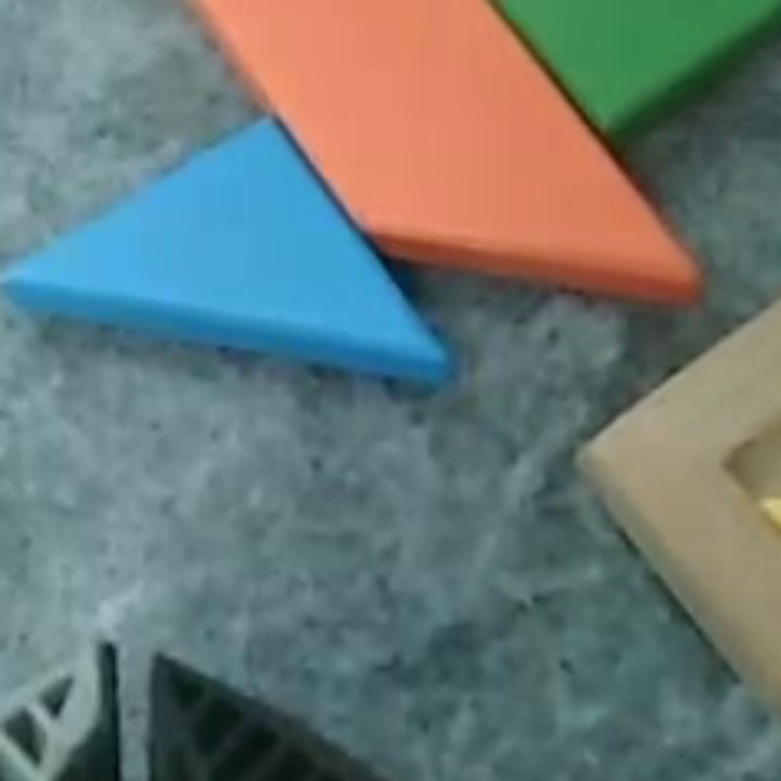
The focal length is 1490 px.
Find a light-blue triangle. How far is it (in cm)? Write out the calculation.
Pixel: (232, 265)
Endpoints: (221, 349), (261, 121)
Apparent span = √((261 − 221)² + (349 − 121)²) = 231 px
Real span ≈ 2.2 cm
Distance = focal length × real span ÷ apparent span = 1490 × 2.2 ÷ 231 = 14.2 cm
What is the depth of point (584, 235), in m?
0.138
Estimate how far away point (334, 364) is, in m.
0.139
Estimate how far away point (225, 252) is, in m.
0.139
